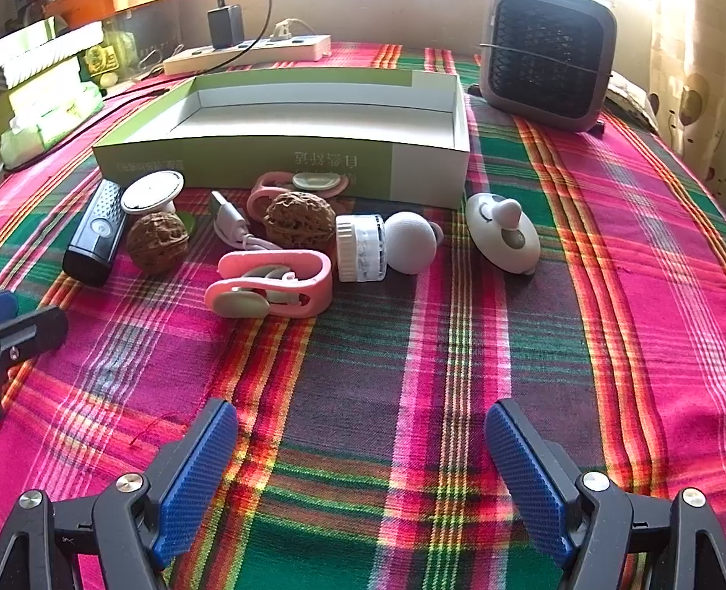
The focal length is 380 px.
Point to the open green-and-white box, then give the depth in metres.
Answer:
(298,162), 0.186 metres

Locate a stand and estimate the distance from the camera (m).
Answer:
(151,193), 0.157 m

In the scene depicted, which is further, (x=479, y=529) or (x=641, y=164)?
(x=641, y=164)

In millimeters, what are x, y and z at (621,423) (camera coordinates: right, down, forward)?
(96, 46, 111)

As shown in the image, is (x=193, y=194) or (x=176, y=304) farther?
(x=193, y=194)

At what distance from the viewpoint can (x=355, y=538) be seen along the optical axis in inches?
3.59

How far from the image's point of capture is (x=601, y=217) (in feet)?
0.642

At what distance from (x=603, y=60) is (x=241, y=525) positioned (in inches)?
14.37

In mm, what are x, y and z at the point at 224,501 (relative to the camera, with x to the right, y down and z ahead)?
(-41, 62, 97)

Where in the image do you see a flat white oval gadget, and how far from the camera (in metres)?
(503, 233), 0.152 metres

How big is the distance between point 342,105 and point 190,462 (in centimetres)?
29.1

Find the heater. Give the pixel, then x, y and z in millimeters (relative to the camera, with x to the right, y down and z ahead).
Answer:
(546,54), at (150, -197, 239)

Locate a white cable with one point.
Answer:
(230, 224)

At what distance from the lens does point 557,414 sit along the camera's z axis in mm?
116

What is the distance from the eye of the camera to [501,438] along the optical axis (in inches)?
3.81

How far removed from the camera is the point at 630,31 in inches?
15.93

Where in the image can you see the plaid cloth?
[639, 273]

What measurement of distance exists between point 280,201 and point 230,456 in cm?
10.1

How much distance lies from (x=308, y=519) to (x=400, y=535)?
1.05 inches

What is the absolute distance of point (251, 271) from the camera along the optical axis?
0.477 feet

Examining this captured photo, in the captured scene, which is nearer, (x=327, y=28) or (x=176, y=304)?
(x=176, y=304)

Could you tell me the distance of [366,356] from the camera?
0.134 metres

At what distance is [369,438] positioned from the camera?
0.113 metres
